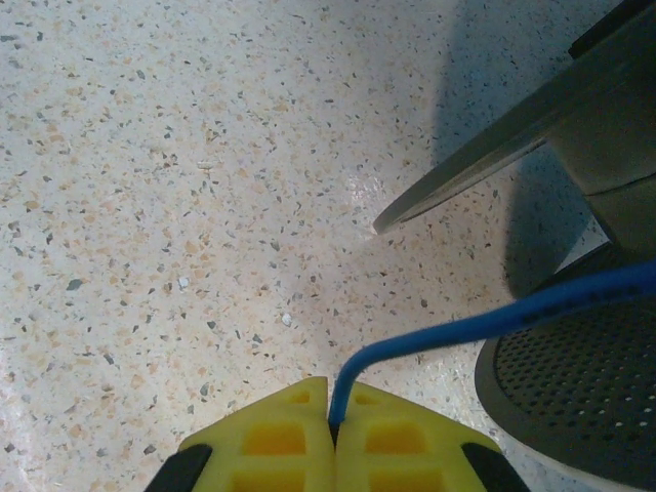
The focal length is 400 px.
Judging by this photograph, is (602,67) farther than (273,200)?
No

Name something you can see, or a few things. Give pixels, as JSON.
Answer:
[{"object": "blue cable", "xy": [482, 326]}, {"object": "grey perforated reel", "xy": [574, 401]}]

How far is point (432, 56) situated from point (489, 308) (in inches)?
5.44

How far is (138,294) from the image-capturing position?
14.4 cm

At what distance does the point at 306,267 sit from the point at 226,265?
0.107 ft

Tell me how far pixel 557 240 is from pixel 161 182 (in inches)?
7.76

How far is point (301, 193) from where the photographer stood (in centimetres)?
17.4

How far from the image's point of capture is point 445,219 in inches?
7.64

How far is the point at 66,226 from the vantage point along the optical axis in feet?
0.468

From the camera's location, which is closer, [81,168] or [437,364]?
[81,168]

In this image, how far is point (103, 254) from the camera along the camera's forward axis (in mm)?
144

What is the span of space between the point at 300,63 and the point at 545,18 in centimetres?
18.0

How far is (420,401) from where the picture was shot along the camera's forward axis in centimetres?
16.7

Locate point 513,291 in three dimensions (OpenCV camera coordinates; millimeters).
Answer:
(90, 20, 196)

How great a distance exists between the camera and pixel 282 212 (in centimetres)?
16.9

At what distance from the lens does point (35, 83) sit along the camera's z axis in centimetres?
15.2

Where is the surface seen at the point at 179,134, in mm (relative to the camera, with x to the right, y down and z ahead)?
(-61, -47, 164)

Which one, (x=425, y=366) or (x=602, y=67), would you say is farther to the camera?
(x=425, y=366)
